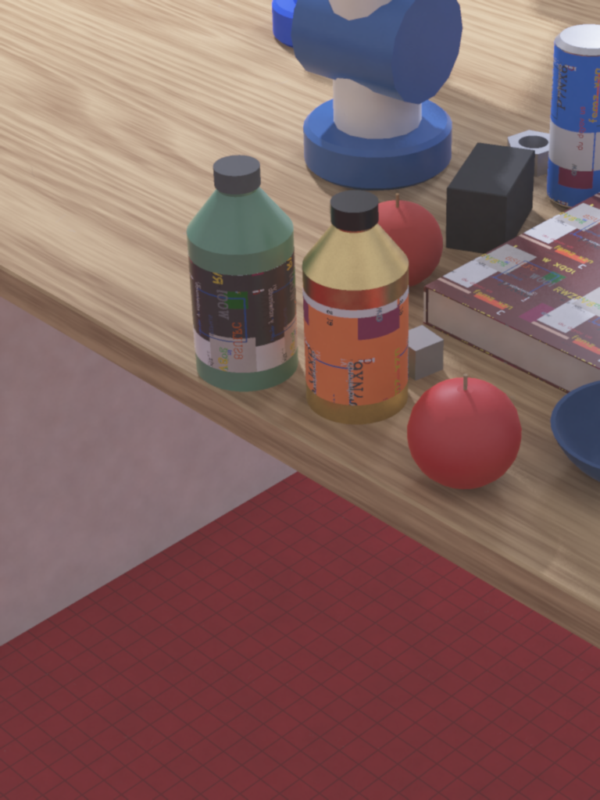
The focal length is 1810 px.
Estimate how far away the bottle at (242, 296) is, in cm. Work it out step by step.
Real size ≈ 15.7 cm
Endpoints: (236, 154), (247, 390)
Apparent size = sqrt((247 - 236)^2 + (390 - 154)^2) = 236 px
Depth = focal length * real size / apparent size = 1810 * 15.7 / 236 = 120.4 cm
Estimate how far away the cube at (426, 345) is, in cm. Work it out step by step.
Real size ≈ 3.2 cm
Endpoints: (426, 328), (426, 376)
Apparent size = 376 - 328 = 48 px
Depth = focal length * real size / apparent size = 1810 * 3.2 / 48 = 120.7 cm
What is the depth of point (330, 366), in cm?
114.9
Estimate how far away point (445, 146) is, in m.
1.450
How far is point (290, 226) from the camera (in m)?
1.170
